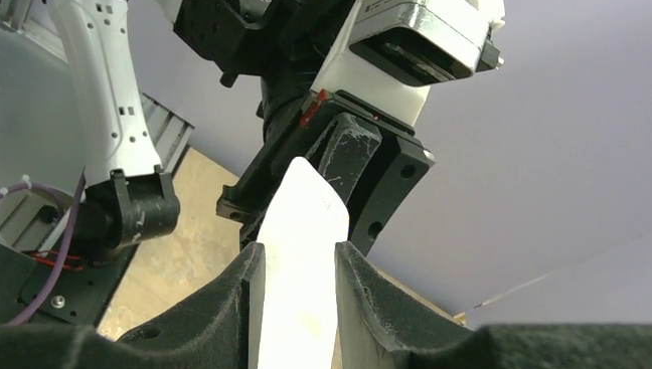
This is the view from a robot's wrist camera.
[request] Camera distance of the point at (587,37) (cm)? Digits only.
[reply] 60.4
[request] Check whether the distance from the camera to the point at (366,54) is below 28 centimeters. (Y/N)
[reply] Y
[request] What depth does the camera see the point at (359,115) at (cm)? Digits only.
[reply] 19.8
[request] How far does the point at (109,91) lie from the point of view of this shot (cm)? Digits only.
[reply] 41.8
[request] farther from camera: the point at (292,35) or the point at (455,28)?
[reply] point at (292,35)
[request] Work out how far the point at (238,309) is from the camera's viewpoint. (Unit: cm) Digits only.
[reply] 9.0
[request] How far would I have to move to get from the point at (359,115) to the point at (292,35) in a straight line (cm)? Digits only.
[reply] 9.5
